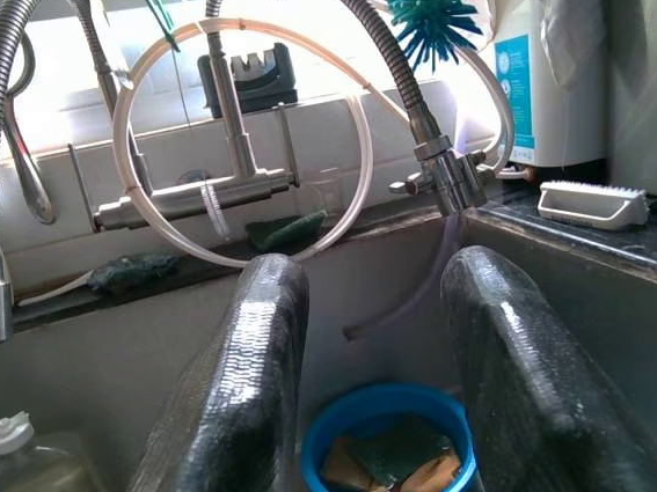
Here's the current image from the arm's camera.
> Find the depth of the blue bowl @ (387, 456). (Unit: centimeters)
42.4 cm.
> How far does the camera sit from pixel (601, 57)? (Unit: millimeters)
357 mm.
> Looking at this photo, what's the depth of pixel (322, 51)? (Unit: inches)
15.9 in.
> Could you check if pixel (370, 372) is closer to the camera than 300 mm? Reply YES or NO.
NO.
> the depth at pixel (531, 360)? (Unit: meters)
0.061 m.
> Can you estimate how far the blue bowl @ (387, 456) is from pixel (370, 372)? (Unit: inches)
3.5 in.
